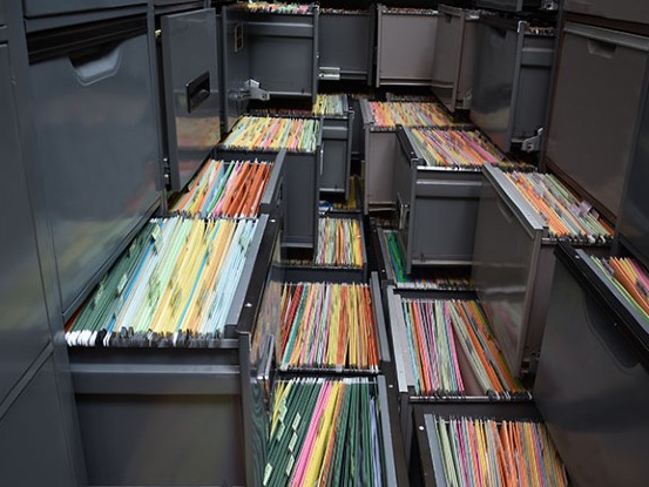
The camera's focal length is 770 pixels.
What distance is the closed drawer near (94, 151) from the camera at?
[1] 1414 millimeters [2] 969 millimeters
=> 2
